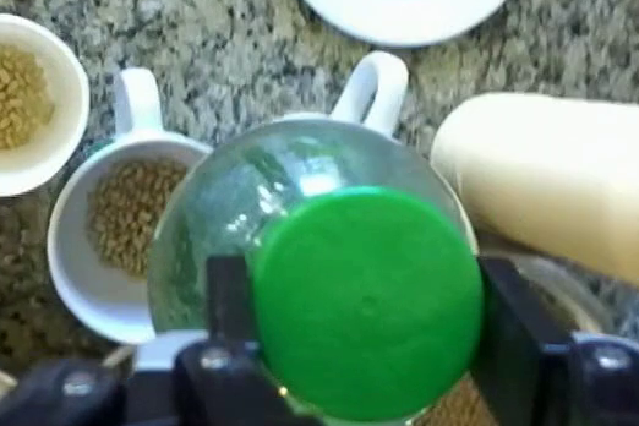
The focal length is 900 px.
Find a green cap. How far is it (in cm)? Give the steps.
Location: (367, 293)
Edge pixels: (358, 187), (379, 420)
Apparent span = √((379 − 358)² + (420 − 187)²) = 234 px
Actual span ≈ 4.0 cm
Distance = focal length × actual span / apparent span = 900 × 4.0 / 234 = 15.4 cm
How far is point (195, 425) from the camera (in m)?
0.114
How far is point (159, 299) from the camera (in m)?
0.192
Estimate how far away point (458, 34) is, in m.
0.597
